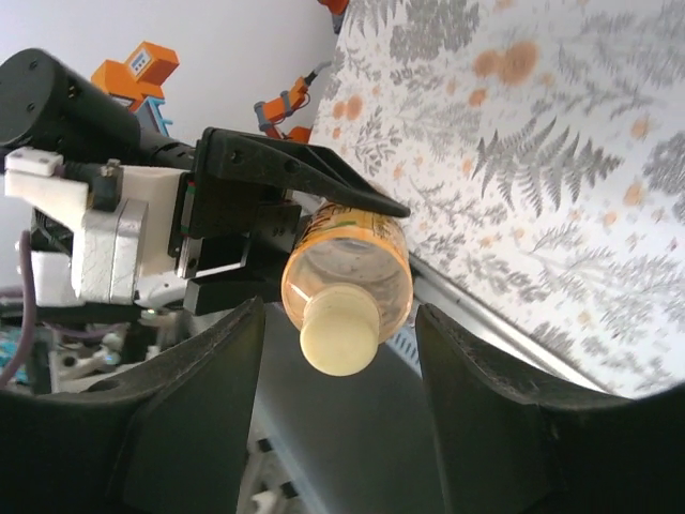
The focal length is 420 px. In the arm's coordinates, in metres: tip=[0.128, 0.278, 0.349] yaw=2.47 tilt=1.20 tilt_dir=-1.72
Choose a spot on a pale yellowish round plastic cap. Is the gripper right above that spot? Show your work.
Pale yellowish round plastic cap: pixel (340, 327)
Where the gripper would land: (355, 308)
Gap right in the picture ~ -0.004 m
Gap up in the picture ~ -0.007 m
Picture right, in the arm's axes = (cos(yaw), sin(yaw)) = (cos(2.47), sin(2.47)) = (-0.783, 0.622)
Picture up, in the arm's axes = (-sin(yaw), cos(yaw)) = (-0.622, -0.783)
Move = gap right * picture right + gap up * picture up = -0.004 * (-0.783, 0.622) + (-0.007) * (-0.622, -0.783) = (0.007, 0.003) m
Target = tip + move = (0.128, 0.278) + (0.007, 0.003) = (0.135, 0.281) m
Distance to move = sqrt(0.007**2 + 0.003**2) = 0.008 m
Lined up (within 0.02 m)? 0.008 < 0.02, so yes
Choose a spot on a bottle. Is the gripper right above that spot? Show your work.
Bottle: pixel (346, 284)
Where the gripper would land: (355, 308)
Gap right in the picture ~ -0.018 m
Gap up in the picture ~ 0.008 m
Picture right, in the arm's axes = (cos(yaw), sin(yaw)) = (cos(2.47), sin(2.47)) = (-0.783, 0.622)
Picture up, in the arm's axes = (-sin(yaw), cos(yaw)) = (-0.622, -0.783)
Move = gap right * picture right + gap up * picture up = -0.018 * (-0.783, 0.622) + 0.008 * (-0.622, -0.783) = (0.009, -0.017) m
Target = tip + move = (0.128, 0.278) + (0.009, -0.017) = (0.137, 0.261) m
Distance to move = sqrt(0.009**2 + (-0.017)**2) = 0.019 m
Lined up (within 0.02 m)? 0.019 < 0.02, so yes
